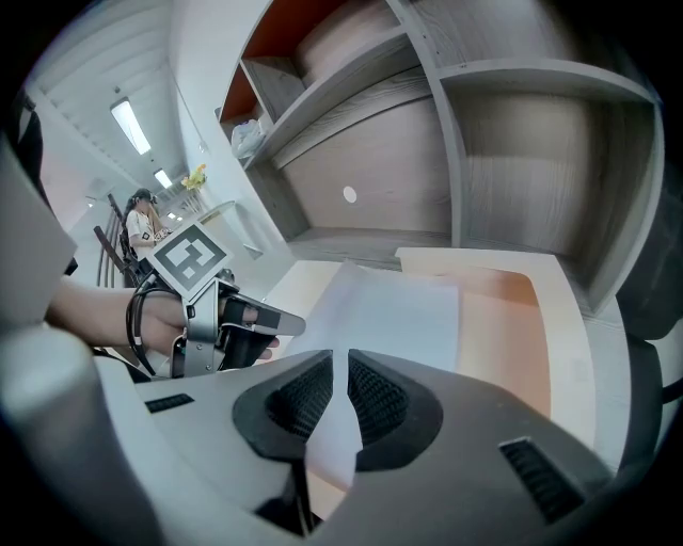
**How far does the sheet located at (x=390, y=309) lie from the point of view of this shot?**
9.4 inches, roughly.

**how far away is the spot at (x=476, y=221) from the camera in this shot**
Estimated at 10.0 inches.

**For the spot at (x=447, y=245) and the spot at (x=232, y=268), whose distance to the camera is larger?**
Farther: the spot at (x=232, y=268)

